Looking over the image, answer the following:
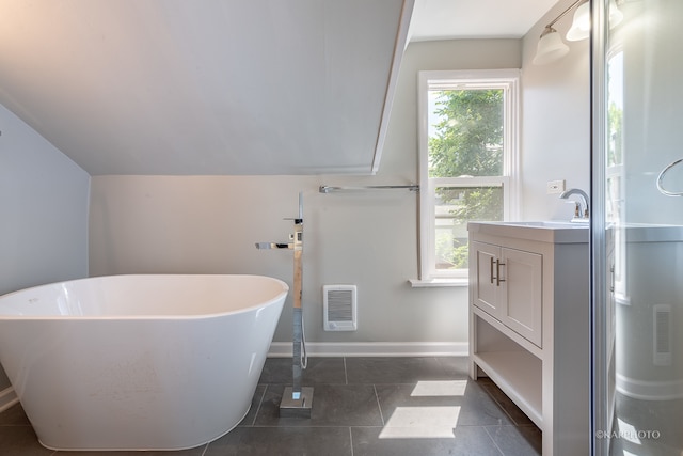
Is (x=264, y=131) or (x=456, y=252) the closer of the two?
(x=264, y=131)

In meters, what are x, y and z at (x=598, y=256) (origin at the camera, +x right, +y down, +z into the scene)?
(0.78, 0.09, 0.93)

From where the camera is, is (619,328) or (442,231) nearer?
(619,328)

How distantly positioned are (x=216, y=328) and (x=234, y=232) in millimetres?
1045

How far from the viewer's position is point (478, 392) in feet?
5.53

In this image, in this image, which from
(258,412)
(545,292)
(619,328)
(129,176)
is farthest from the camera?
(129,176)

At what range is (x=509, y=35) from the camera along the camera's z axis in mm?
2070

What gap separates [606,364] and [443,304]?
1.23m

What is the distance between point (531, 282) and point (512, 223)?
1.51 feet

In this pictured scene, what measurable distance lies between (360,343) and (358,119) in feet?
4.87

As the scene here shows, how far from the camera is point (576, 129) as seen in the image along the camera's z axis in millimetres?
1691

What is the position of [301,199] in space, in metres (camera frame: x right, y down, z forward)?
(-0.20, -0.15, 1.55)

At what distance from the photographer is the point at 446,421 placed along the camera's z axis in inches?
57.1

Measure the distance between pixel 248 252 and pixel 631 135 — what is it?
2.04m

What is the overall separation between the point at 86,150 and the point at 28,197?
0.40 meters

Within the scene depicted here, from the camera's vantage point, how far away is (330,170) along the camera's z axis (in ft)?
6.78

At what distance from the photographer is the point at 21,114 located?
164cm

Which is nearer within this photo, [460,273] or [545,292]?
[545,292]

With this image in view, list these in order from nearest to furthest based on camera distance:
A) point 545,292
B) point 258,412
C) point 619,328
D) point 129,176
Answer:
point 619,328, point 545,292, point 258,412, point 129,176

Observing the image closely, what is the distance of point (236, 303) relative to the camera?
75.6 inches

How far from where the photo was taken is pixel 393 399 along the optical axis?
1.62 metres

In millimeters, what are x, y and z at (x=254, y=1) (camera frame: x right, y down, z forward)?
(-315, -820, 1111)

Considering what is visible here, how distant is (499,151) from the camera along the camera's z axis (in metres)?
2.19
